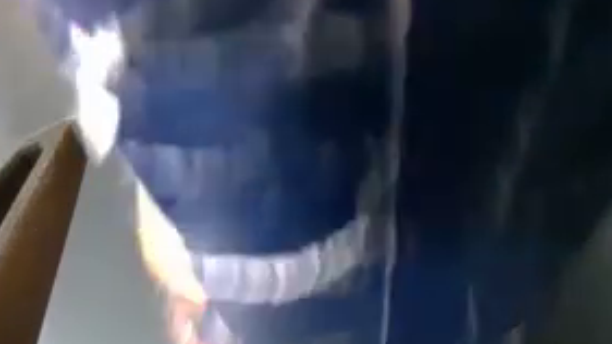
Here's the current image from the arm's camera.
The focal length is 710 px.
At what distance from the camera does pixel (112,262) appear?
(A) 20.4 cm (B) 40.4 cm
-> (A)
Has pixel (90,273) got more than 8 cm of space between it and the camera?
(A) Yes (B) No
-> (A)
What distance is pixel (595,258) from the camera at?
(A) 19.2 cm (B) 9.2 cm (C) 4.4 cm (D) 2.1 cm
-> (A)
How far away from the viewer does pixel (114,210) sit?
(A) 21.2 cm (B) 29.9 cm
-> (A)
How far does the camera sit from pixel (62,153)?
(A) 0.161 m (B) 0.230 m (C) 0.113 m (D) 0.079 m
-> (C)
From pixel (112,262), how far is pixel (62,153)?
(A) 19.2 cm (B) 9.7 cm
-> (B)
